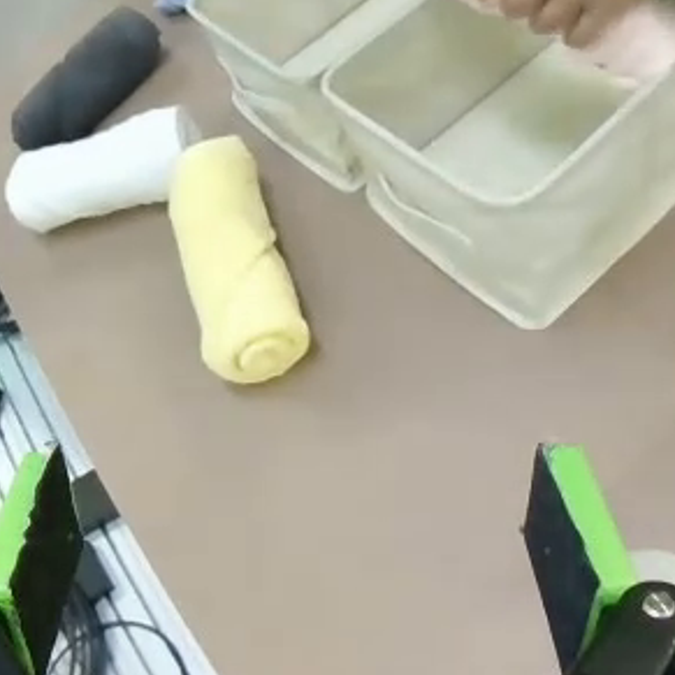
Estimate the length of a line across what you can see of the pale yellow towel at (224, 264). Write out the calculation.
Physical size ≈ 7.6 cm
Edge pixels: (186, 277), (274, 248)
Size in pixels = √((274 - 186)² + (277 - 248)²) = 93 px
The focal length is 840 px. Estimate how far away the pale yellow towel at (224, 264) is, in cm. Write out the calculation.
Depth = focal length · physical size / size in pixels = 840 · 7.6 / 93 = 68.6 cm
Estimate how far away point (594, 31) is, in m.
0.504
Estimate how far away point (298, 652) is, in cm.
53.6
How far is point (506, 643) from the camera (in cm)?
49.1
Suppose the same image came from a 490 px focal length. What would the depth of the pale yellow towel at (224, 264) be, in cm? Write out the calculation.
Depth = focal length · physical size / size in pixels = 490 · 7.6 / 93 = 40.0 cm
